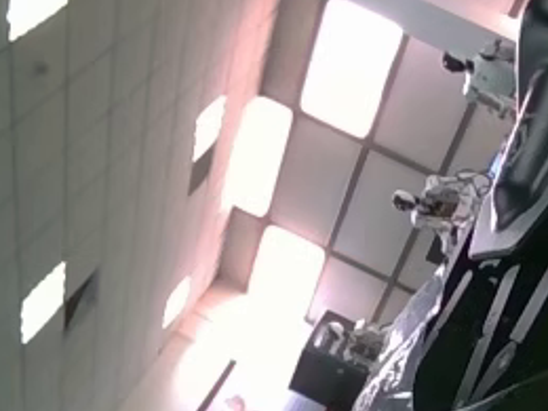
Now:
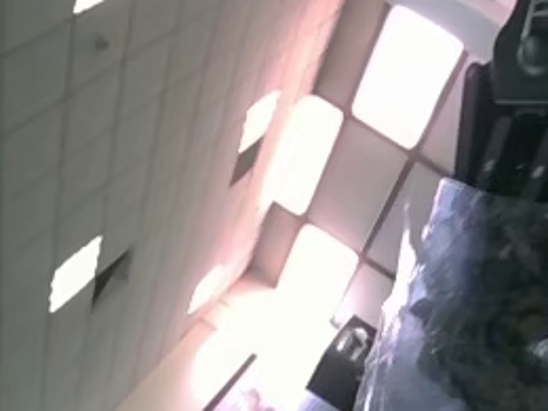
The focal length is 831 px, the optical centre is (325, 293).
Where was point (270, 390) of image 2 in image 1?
[254, 395]
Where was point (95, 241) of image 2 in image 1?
[60, 267]
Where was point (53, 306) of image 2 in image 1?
[25, 337]
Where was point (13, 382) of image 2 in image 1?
out of view
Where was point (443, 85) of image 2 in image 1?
[388, 70]
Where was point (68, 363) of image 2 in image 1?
[47, 393]
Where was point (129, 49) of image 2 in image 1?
[70, 71]
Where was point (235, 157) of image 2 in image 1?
[189, 167]
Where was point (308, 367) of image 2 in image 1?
[288, 367]
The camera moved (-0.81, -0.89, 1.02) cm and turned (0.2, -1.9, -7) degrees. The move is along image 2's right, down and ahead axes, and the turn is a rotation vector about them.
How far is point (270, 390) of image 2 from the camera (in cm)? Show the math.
In image 1: (254, 395)
Lens distortion: small
With the camera's turn undone = (254, 395) rotated by (-0.2, 1.9, 7) degrees = (270, 390)
Parallax in x = 270 - 270 = 0 px, too small to triangulate
Depth by eye ≈ 970.6 cm
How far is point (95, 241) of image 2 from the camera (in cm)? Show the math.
In image 1: (60, 267)
Lens distortion: small
With the camera's turn undone = (60, 267) rotated by (-0.2, 1.9, 7) degrees = (95, 240)
Parallax in y = 240 - 241 = -1 px, too small to triangulate
Depth by eye ≈ 645.9 cm
